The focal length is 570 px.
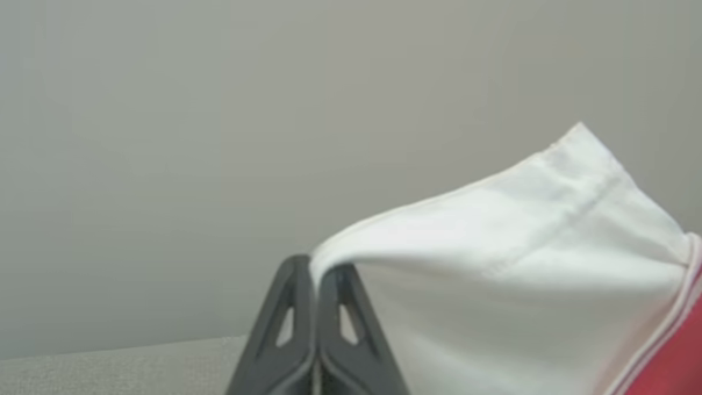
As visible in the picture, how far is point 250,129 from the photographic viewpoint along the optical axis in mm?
621

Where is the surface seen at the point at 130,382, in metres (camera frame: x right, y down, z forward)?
(-0.177, 0.149, 0.432)

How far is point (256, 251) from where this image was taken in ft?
2.30

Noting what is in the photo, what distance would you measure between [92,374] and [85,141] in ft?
0.87

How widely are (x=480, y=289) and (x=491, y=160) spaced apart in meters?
0.60

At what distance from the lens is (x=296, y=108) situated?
24.39 inches

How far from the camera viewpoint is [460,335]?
12.3cm

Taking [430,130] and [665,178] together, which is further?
[665,178]

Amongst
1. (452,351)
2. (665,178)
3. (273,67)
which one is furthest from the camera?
(665,178)

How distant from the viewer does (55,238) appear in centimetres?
63.6

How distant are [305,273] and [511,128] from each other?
0.63 m

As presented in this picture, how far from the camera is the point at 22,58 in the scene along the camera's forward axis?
534 mm

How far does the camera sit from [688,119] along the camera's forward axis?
0.73 m

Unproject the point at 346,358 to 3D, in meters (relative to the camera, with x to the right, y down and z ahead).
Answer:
(-0.001, 0.022, 0.078)

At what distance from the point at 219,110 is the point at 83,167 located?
165 mm

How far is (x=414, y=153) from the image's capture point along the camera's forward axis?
0.68 m

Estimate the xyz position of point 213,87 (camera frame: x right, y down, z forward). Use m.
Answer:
(-0.145, -0.115, 0.590)

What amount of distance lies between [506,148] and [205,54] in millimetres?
364

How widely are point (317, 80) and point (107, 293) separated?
1.231 ft

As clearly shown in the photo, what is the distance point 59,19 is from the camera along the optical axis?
1.725ft

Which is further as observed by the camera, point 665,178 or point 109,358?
point 665,178

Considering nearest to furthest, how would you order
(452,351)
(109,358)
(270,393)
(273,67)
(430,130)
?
(270,393), (452,351), (109,358), (273,67), (430,130)

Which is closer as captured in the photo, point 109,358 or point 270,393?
point 270,393
